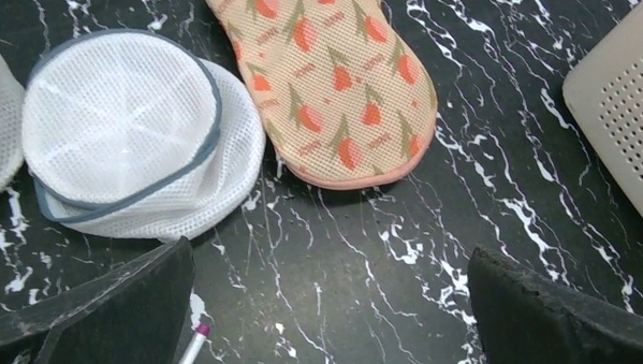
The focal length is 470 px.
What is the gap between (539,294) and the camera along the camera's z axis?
0.095 metres

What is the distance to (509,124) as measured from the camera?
49.4cm

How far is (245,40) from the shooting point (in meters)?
0.430

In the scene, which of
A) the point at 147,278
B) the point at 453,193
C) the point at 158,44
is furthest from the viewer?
the point at 453,193

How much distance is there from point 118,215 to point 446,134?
0.316 m

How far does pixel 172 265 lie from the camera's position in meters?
0.132

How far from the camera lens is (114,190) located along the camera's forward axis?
361 millimetres

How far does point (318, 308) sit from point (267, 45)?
0.238 metres

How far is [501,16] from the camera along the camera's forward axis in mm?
552

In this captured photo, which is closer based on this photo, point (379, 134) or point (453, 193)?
point (379, 134)

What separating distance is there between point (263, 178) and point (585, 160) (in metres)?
0.346

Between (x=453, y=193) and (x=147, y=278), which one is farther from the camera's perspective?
(x=453, y=193)

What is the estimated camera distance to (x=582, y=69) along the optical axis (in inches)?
18.87

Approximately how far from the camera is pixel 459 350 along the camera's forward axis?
1.289 feet

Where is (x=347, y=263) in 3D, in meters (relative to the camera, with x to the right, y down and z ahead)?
(0.023, 0.072, 0.406)

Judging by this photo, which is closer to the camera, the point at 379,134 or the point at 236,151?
the point at 236,151

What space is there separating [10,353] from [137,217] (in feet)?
0.940

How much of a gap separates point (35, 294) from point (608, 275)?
0.511m

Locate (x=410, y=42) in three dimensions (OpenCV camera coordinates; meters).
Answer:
(0.099, -0.153, 0.513)

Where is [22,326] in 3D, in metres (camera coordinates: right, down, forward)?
(-0.052, 0.025, 0.080)

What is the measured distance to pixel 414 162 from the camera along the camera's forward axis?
1.374ft

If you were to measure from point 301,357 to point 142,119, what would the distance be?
237 millimetres

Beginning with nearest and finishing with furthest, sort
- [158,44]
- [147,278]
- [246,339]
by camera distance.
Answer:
[147,278], [246,339], [158,44]
